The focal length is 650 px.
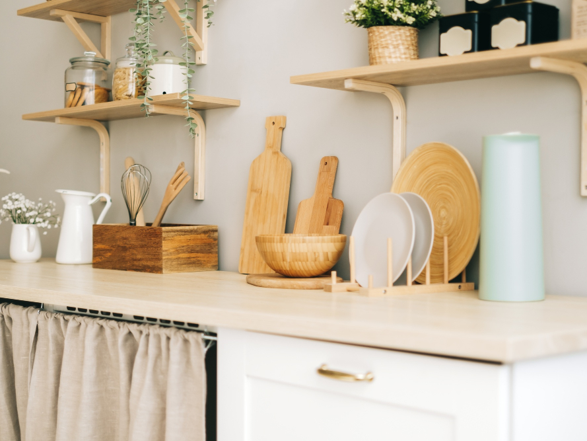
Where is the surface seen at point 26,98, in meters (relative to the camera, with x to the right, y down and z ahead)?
(-1.12, -0.51, 2.71)

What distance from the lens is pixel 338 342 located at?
1092 millimetres

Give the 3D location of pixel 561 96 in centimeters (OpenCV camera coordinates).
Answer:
(57, -27, 139)

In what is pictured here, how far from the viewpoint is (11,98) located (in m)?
2.78

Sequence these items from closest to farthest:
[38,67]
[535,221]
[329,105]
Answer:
[535,221], [329,105], [38,67]

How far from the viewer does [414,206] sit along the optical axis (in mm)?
1517

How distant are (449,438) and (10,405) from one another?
1.26m

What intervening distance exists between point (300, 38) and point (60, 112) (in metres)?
0.89

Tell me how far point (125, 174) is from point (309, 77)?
3.23 ft

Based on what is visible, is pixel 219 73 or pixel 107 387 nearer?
pixel 107 387

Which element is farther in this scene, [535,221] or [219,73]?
[219,73]

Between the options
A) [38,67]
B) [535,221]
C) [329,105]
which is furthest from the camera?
[38,67]

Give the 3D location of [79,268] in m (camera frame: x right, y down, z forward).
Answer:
(-0.69, 0.15, 2.09)

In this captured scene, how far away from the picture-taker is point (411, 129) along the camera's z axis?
1.63 metres

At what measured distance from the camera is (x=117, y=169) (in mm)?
2379

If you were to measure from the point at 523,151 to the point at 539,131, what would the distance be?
180 millimetres

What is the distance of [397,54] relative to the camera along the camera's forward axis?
1481 millimetres

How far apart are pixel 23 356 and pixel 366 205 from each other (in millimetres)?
944

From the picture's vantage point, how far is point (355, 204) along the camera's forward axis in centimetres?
173

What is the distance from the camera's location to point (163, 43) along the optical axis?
7.21 feet

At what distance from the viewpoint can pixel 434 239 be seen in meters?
1.56

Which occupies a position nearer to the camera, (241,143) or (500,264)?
(500,264)

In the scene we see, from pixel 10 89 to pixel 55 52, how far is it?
33cm
